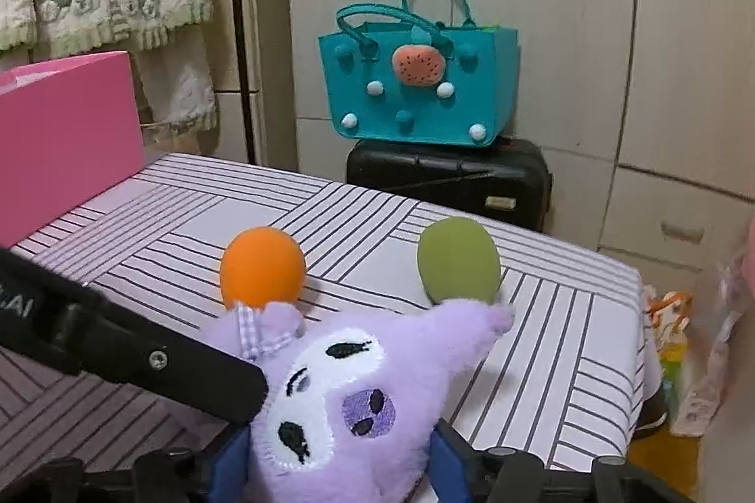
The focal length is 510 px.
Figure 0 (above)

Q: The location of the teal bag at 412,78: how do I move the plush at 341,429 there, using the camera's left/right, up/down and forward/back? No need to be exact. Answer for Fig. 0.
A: 12cm to the right / 39cm up / 58cm forward
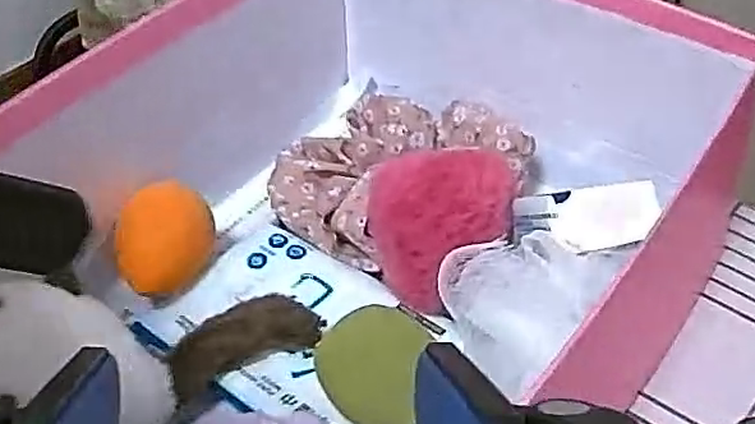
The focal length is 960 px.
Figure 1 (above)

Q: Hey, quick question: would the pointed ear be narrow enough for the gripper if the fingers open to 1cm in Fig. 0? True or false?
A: false
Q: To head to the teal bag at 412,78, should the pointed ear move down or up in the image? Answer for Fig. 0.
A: up
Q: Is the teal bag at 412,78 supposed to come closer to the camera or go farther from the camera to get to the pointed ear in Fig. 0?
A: closer
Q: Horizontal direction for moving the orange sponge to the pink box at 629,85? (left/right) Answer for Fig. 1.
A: right
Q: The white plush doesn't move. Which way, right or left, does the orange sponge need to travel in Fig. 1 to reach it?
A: left
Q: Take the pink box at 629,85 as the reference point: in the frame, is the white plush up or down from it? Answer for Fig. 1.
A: down
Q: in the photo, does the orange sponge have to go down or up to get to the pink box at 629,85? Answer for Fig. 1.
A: up
